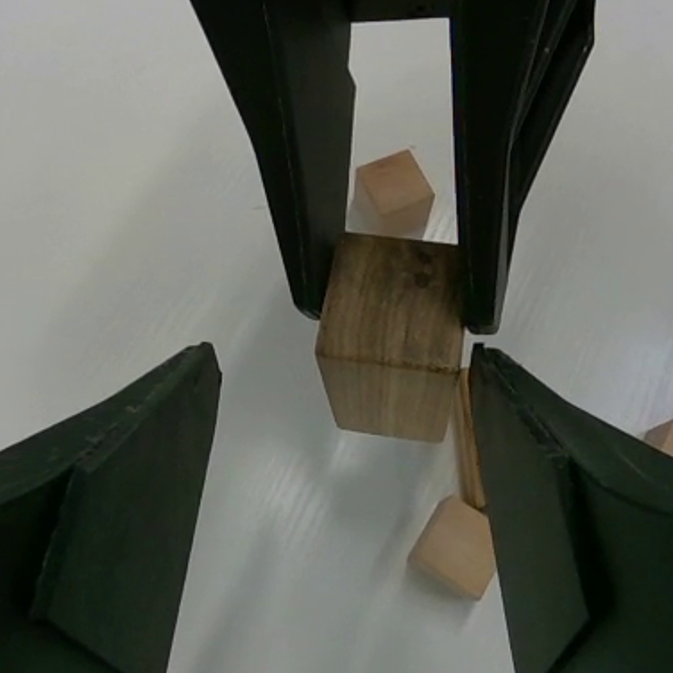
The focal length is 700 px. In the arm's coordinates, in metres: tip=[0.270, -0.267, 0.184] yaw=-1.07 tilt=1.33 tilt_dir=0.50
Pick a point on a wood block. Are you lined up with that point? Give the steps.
Wood block: at (391, 333)
Where the gripper would land if lowered vertically: (340, 367)
Gap right in the picture ~ 0.010 m
Gap up in the picture ~ 0.004 m
Picture right, in the arm's axes = (cos(yaw), sin(yaw)) = (cos(-1.07), sin(-1.07)) = (0.480, -0.877)
Picture up, in the arm's axes = (-sin(yaw), cos(yaw)) = (0.877, 0.480)
Move = gap right * picture right + gap up * picture up = 0.010 * (0.480, -0.877) + 0.004 * (0.877, 0.480) = (0.008, -0.007) m
Goal = tip + move = (0.270, -0.267) + (0.008, -0.007) = (0.278, -0.274) m
Length of the move = sqrt(0.008**2 + (-0.007)**2) = 0.011 m
Lined up (within 0.02 m)? 0.011 < 0.02, so yes
